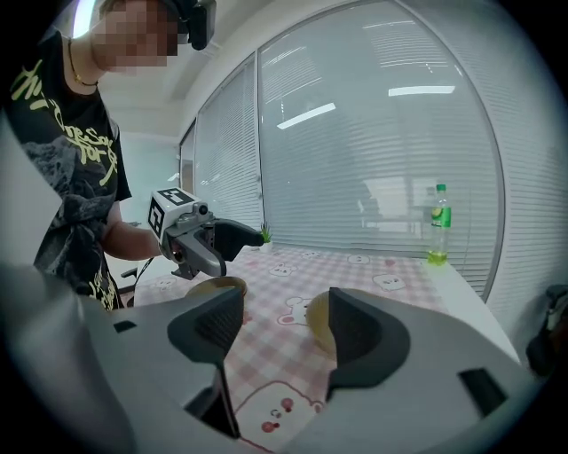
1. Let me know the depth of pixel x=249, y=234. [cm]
23.8
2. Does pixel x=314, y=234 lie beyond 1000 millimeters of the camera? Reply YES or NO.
NO
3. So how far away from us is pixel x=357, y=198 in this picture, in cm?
47.8
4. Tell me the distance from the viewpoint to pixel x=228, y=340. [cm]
6.2
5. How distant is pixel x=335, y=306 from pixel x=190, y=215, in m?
0.240
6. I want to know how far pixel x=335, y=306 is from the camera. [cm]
8.1
